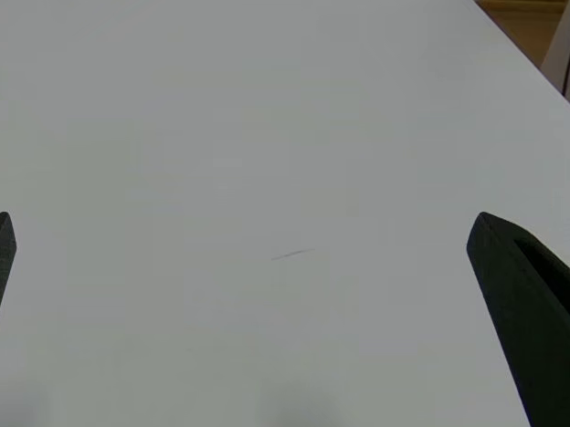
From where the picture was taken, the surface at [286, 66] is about 456 mm away.
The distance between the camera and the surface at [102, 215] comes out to 295 mm.
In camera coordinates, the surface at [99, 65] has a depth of 424 mm.
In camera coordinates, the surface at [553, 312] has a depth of 111 mm.
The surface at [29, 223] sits 283 mm from the camera.
